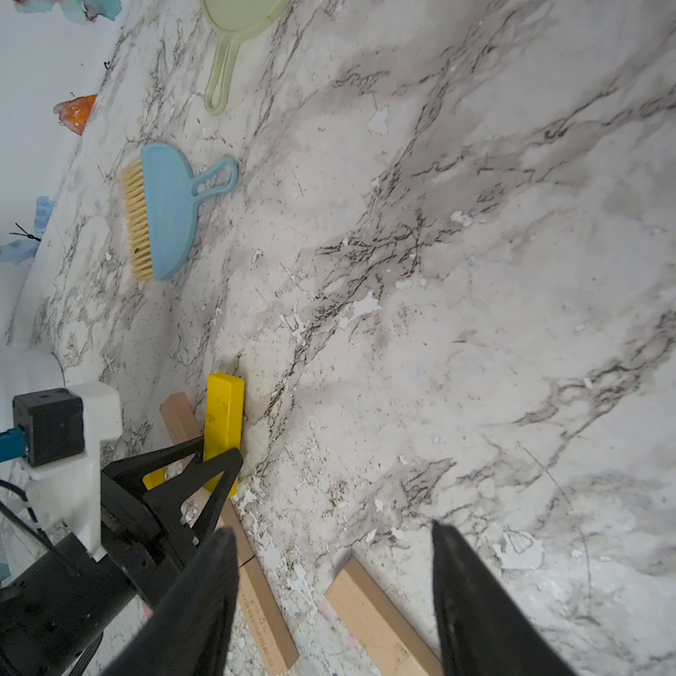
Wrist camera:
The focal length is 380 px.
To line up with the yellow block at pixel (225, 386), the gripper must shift left.
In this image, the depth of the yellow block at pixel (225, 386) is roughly 288 millimeters.
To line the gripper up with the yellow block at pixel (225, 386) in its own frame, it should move 77 millimeters to the left and 73 millimeters down.
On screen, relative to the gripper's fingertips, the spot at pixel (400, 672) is lower.
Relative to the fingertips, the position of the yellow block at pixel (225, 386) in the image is higher.
